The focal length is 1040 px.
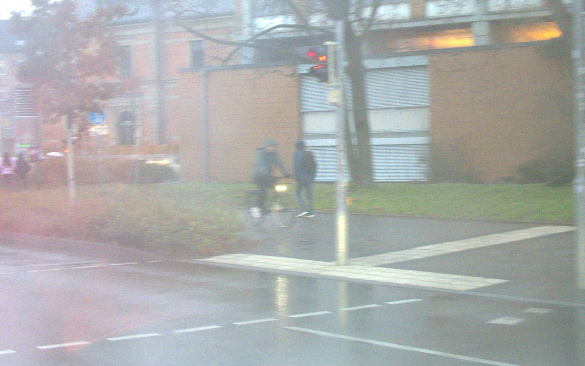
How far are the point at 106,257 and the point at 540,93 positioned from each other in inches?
822

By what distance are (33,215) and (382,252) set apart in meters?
8.75

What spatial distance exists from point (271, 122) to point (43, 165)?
9.25m

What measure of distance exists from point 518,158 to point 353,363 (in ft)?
95.8

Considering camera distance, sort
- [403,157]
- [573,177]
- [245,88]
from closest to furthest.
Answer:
[573,177] → [403,157] → [245,88]

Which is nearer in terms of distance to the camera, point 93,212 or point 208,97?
point 93,212

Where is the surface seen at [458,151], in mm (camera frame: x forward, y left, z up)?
(37527, -6044, 992)

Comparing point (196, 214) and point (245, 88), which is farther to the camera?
point (245, 88)

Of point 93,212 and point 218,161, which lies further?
point 218,161

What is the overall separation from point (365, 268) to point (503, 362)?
22.2 ft

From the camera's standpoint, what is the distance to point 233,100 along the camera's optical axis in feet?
144

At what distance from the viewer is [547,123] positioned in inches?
1406

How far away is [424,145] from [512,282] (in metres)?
26.1

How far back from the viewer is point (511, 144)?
1440 inches

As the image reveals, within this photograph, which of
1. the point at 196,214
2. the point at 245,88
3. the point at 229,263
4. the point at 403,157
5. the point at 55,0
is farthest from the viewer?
the point at 245,88

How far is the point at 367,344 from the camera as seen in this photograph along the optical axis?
916cm

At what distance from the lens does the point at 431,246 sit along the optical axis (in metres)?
17.3

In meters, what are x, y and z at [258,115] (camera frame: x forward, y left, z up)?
(43.07, 1.32, 2.61)

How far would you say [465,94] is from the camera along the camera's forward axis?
37.5 metres

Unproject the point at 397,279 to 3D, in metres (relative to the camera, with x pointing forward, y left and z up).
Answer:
(13.61, -1.40, -1.30)

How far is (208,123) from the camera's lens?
44517 millimetres

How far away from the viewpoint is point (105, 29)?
69.5 feet

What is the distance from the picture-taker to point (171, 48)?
75.8 meters
